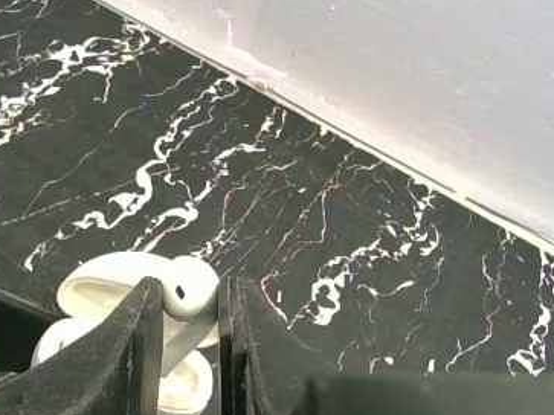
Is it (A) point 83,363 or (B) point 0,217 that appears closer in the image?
(A) point 83,363

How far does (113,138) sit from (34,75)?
0.103 m

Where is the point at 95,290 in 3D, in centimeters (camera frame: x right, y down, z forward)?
(-4.8, 2.2, 15.6)

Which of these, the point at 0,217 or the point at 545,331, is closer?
the point at 0,217

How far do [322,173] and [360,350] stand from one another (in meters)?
0.174

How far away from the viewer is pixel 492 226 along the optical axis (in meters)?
0.562

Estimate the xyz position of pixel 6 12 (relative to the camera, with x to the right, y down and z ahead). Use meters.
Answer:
(-0.268, -0.193, 0.576)

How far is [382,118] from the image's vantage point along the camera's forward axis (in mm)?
595

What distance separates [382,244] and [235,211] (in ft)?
0.413

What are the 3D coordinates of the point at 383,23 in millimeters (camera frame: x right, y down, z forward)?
(94, -163, 545)

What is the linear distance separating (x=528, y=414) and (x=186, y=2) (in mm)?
633

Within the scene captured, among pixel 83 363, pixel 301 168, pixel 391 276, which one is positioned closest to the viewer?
pixel 83 363

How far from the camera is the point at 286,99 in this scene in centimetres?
60.3

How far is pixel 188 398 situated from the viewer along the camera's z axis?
16.0 centimetres

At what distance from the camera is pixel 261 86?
60.7 cm

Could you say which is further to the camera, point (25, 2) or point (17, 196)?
point (25, 2)

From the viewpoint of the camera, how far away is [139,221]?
45.6 cm

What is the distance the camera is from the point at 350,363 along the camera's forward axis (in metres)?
0.427

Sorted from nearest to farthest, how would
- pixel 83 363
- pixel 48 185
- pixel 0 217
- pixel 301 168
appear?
pixel 83 363, pixel 0 217, pixel 48 185, pixel 301 168

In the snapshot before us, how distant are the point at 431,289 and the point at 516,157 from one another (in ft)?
0.529

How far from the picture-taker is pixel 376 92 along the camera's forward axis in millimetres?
584

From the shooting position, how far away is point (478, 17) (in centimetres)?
50.9

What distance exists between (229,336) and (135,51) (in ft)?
1.757
